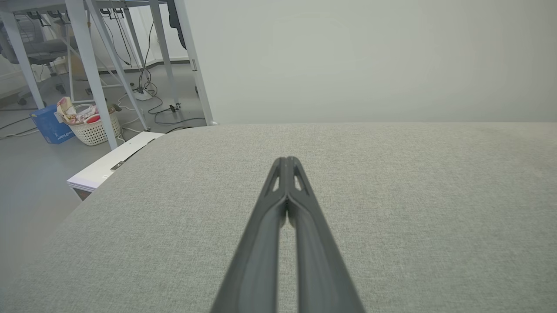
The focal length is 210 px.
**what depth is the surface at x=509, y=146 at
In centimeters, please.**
34.1 cm

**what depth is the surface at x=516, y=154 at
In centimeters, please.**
32.0 cm

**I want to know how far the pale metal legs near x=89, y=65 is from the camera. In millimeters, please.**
863 mm

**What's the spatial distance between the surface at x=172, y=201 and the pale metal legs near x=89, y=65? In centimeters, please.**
96.5 cm

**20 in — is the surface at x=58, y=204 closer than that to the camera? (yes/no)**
no

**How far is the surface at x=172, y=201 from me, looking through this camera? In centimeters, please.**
29.2 cm

